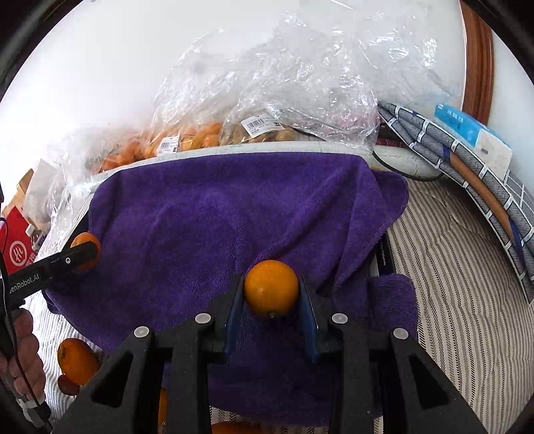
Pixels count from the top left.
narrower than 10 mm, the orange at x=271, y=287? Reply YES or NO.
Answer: NO
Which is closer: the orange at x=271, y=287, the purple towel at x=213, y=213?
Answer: the orange
